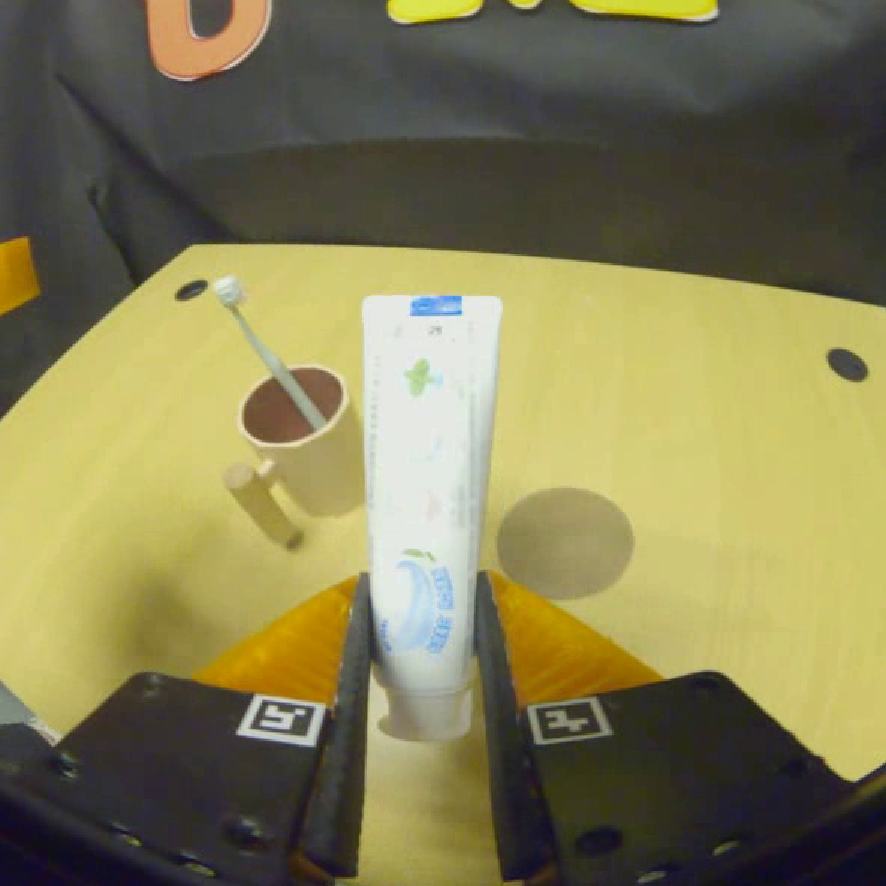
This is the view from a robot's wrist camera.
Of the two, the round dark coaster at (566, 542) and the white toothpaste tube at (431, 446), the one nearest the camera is the white toothpaste tube.
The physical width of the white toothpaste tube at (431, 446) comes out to 1.1 in.
